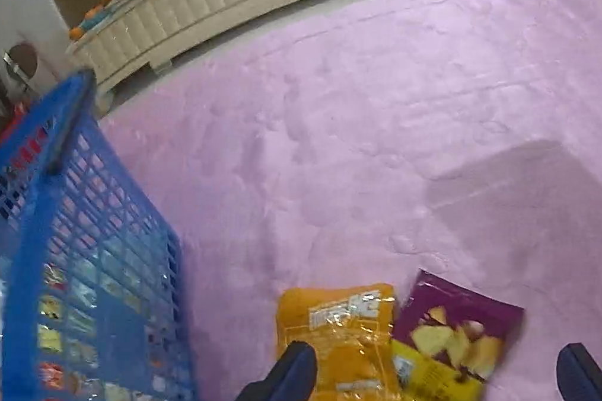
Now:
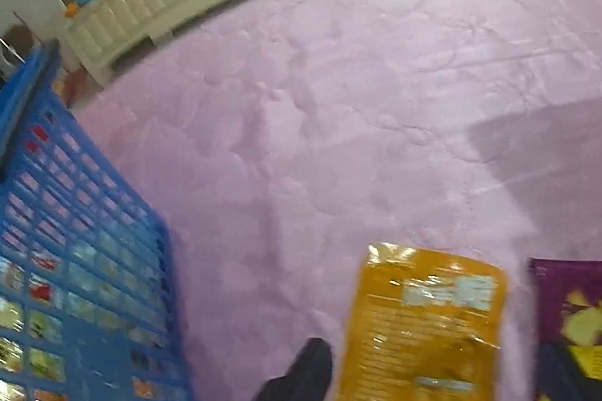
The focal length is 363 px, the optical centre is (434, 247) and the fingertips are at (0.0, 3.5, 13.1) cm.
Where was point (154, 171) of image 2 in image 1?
[164, 188]
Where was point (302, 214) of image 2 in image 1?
[295, 226]
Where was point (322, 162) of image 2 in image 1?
[312, 183]
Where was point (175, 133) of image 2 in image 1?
[183, 156]
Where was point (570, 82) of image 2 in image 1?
[528, 109]
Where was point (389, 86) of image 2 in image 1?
[370, 118]
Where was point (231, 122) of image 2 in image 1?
[233, 148]
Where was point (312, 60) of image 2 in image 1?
[304, 95]
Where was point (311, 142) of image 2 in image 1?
[303, 166]
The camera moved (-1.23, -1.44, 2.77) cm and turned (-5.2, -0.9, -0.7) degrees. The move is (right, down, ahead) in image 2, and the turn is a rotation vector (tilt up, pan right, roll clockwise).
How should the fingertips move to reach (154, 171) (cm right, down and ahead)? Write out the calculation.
In image 1: (164, 188)
Lens distortion: too large to triangulate
Depth ≈ 17.2 cm
Right of the camera ≈ -17.4 cm
Down from the camera ≈ -4.7 cm
Offset = (right, down, depth) - fingertips = (-17.4, -4.7, 17.2) - (0.0, 3.5, 13.1) = (-17.4, -8.2, 4.1) cm
Is that point where the fingertips would close? no
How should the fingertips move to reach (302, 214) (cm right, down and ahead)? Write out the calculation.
In image 1: (295, 226)
Lens distortion: small
Without the rotation = (295, 226) rotated by (5.2, 0.9, 0.7) degrees = (301, 191)
Disparity in y = 191 - 214 = -23 px
Pixels from centre = 191 - 247 = -56 px
Depth = (focal length × move down - pixels from centre × move ahead) / disparity = (363 × (-1.44) - (-56) × 2.77) / (-23) = (-522.72 - (-155.12)) / (-23) = -367.6 / (-23) = 16.0 cm
Right of the camera ≈ -6.1 cm
Down from the camera ≈ -1.5 cm
Offset = (right, down, depth) - fingertips = (-6.1, -1.5, 16.0) - (0.0, 3.5, 13.1) = (-6.1, -5.0, 2.9) cm
Is that point where the fingertips would close? no
